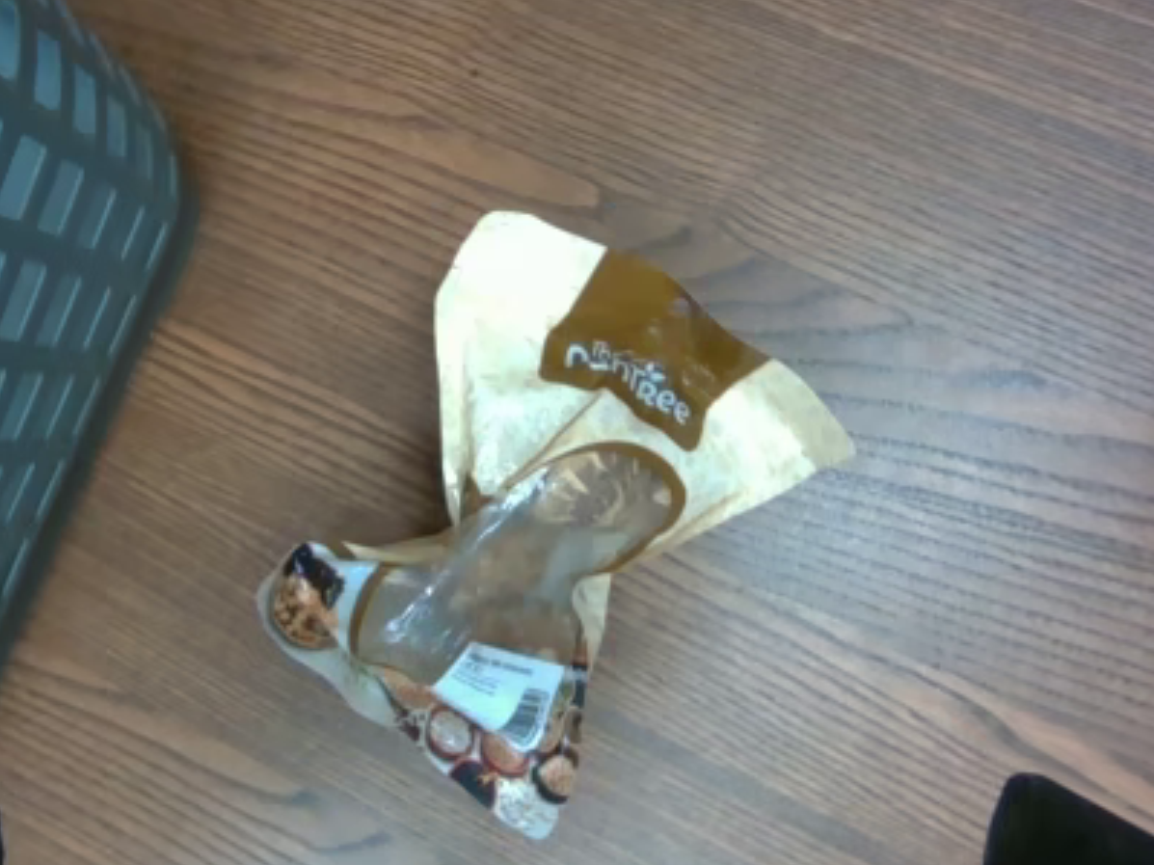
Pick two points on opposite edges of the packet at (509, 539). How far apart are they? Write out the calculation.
Real size ≈ 19.2 cm
Endpoints: (371, 718), (693, 301)
Size in pixels = sqrt((693 - 371)^2 + (718 - 301)^2) = 527 px
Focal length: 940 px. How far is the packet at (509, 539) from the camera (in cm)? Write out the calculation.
Distance from the camera = focal length * real size / size in pixels = 940 * 19.2 / 527 = 34.2 cm
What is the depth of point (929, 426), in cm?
36.6
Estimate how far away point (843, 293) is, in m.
0.370
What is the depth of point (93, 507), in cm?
42.3
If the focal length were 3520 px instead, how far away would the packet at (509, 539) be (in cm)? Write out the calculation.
Distance from the camera = focal length * real size / size in pixels = 3520 * 19.2 / 527 = 128.2 cm
